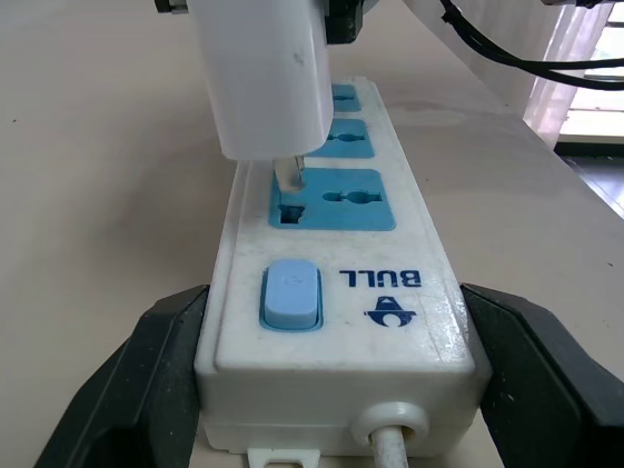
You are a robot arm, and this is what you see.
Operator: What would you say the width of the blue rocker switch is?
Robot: 1.2 centimeters
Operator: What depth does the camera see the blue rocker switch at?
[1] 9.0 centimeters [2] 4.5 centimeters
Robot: [1]
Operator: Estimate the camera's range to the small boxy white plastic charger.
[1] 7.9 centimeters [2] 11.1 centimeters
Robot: [1]
